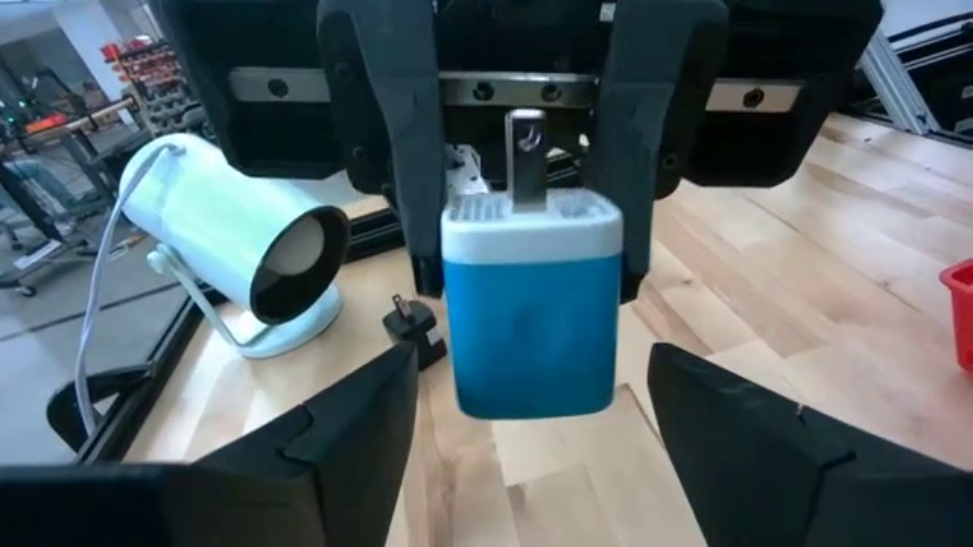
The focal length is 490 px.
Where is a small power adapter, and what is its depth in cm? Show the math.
Position in the image: (531, 310)
Endpoints: (532, 110), (532, 418)
Apparent size = 418 - 110 = 308 px
Real size ≈ 6.0 cm
Depth = focal length * real size / apparent size = 490 * 6.0 / 308 = 9.5 cm
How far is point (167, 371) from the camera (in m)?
0.449
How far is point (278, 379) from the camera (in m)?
0.406
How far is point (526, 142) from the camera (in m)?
0.092
